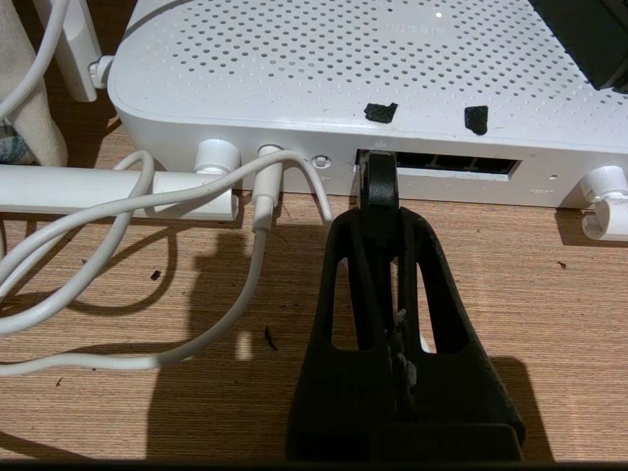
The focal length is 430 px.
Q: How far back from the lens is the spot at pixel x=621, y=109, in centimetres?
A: 14 centimetres
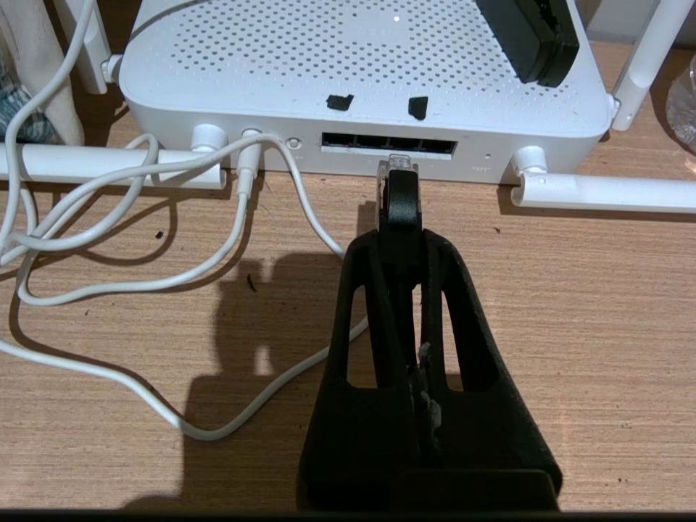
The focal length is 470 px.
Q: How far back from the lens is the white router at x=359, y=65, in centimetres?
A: 19 centimetres
